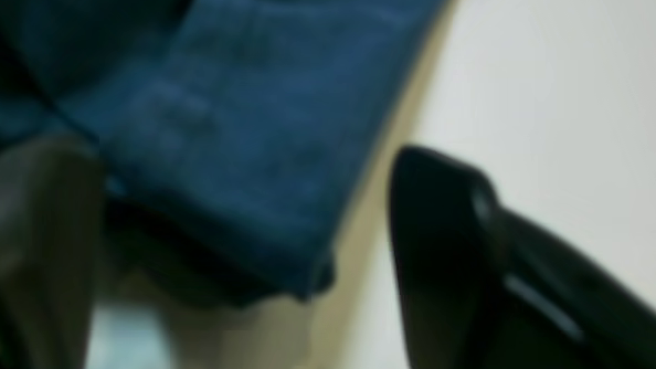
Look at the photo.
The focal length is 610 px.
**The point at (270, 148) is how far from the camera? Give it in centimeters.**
About 13.9 cm.

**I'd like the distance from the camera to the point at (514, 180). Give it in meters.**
About 0.183 m.

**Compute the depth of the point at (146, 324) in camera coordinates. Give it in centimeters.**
About 16.2 cm.

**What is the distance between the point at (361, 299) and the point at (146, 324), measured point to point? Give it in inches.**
About 2.4 in.

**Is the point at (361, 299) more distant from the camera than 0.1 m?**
Yes.

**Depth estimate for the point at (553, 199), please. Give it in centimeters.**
About 18.3 cm.

